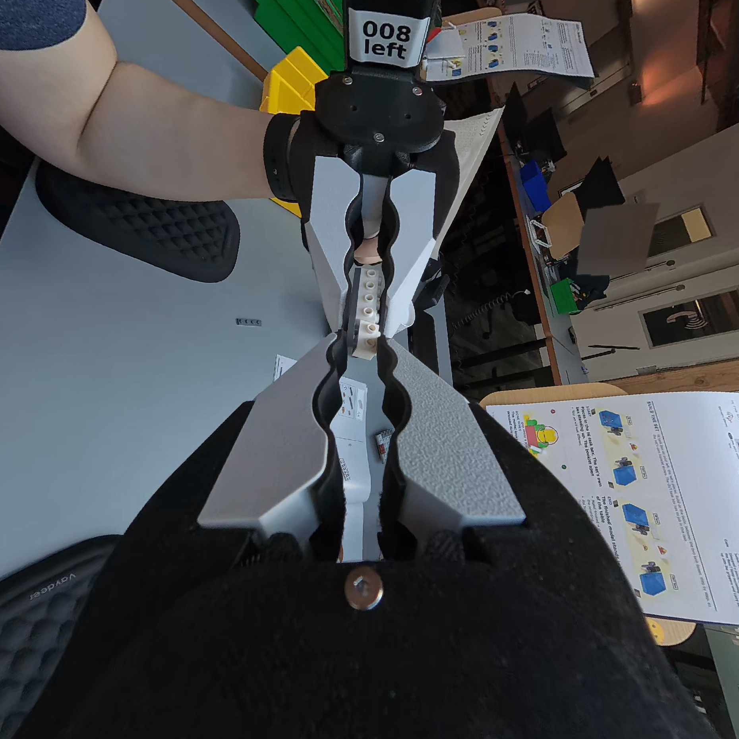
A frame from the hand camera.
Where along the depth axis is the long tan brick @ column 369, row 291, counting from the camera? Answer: 6.2 in
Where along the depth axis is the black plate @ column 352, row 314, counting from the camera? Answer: 6.0 in
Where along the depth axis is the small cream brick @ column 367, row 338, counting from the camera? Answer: 5.8 in
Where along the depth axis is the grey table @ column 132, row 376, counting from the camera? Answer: 12.4 in
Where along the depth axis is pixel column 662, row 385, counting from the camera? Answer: 85.9 in
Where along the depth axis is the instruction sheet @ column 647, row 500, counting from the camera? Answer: 17.5 in
